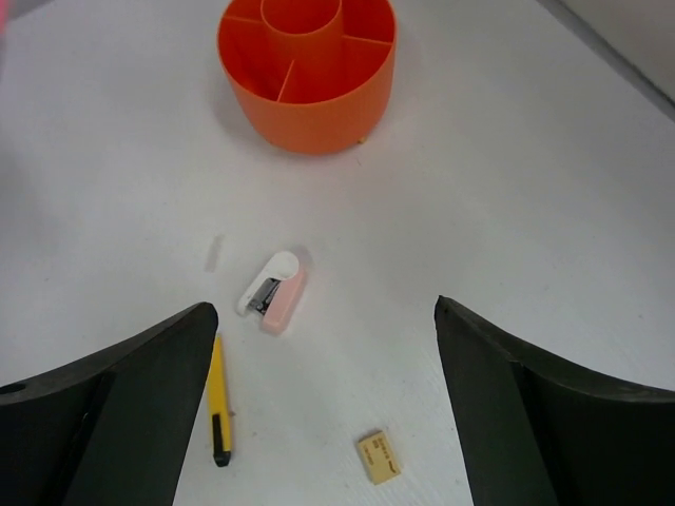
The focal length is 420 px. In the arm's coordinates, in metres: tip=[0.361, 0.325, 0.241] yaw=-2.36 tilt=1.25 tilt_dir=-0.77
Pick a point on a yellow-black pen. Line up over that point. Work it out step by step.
Yellow-black pen: at (216, 387)
Going straight down, the gripper lands at: (346, 373)
Offset right in the picture ≈ -0.106 m
Offset up in the picture ≈ -0.010 m
Picture right, in the arm's axes = (cos(yaw), sin(yaw)) = (cos(-2.36), sin(-2.36)) = (-0.710, -0.704)
Picture up, in the arm's axes = (-sin(yaw), cos(yaw)) = (0.704, -0.710)
Move = offset right × picture right + offset up × picture up = -0.106 × (-0.710, -0.704) + (-0.010) × (0.704, -0.710) = (0.068, 0.082) m
New position = tip + move = (0.361, 0.325) + (0.068, 0.082) = (0.429, 0.407) m
Length of the move = √(0.068² + 0.082²) = 0.107 m
Lined up before the move (within 0.02 m)? 0.107 ≥ 0.02, so no
